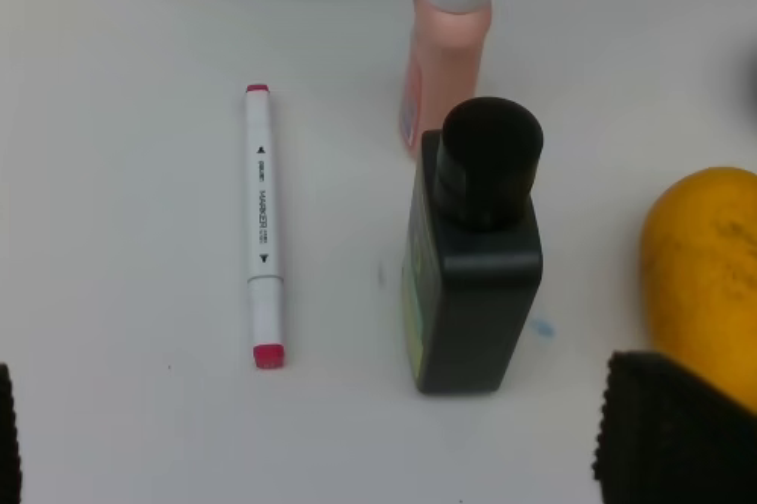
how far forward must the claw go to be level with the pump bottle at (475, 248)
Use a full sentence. Ignoring sideways offset, the pump bottle at (475, 248) is ahead of the fingertips along the gripper's pointing direction by 16.4 centimetres.
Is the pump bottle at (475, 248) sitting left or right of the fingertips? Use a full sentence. To line up with the pump bottle at (475, 248), the gripper must shift right.
